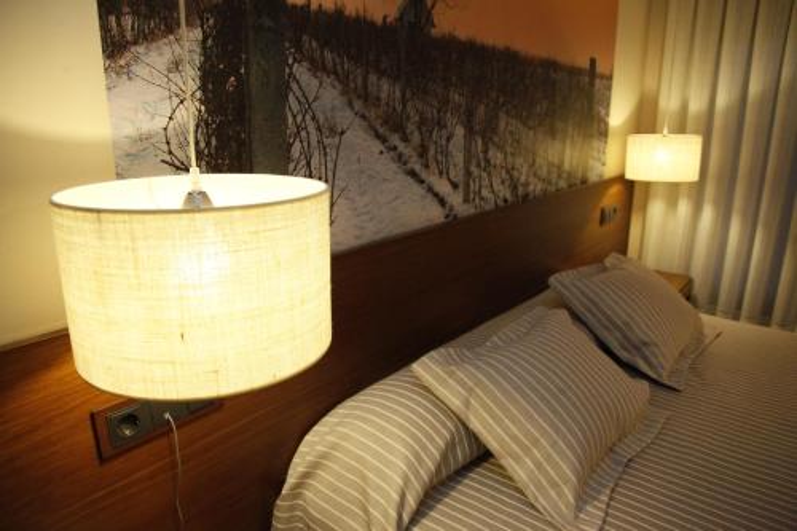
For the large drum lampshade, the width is 0.3 m.
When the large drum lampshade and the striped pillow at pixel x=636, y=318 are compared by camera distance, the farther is the striped pillow.
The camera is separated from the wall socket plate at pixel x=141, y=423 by 1.3 m.
